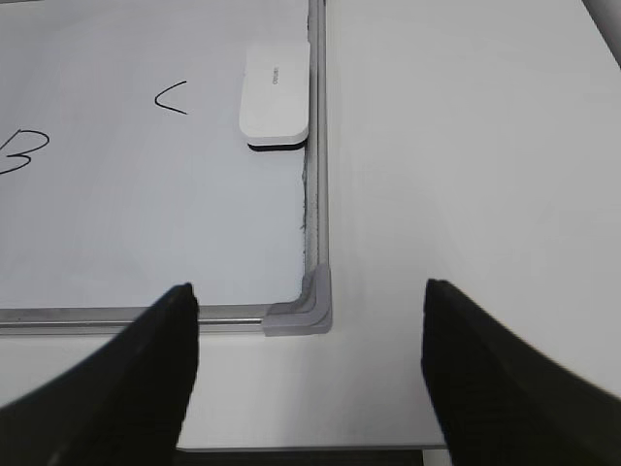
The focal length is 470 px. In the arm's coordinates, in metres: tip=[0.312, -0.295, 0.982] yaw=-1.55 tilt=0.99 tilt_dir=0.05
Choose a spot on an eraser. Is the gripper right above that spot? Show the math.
Eraser: at (276, 92)
Spot straight below the gripper: (318, 426)
Error right in the image ≈ -0.030 m
Error up in the image ≈ 0.276 m
Image right, in the arm's axes = (cos(yaw), sin(yaw)) = (cos(-1.55), sin(-1.55)) = (0.021, -1.000)
Image up, in the arm's axes = (-sin(yaw), cos(yaw)) = (1.000, 0.021)
Move = error right * image right + error up * image up = -0.030 * (0.021, -1.000) + 0.276 * (1.000, 0.021) = (0.275, 0.036) m
Target = tip + move = (0.312, -0.295) + (0.275, 0.036) = (0.587, -0.259) m
Length of the move = sqrt(0.275^2 + 0.036^2) = 0.277 m
Lined up (within 0.02 m)? 0.277 >= 0.02, so no
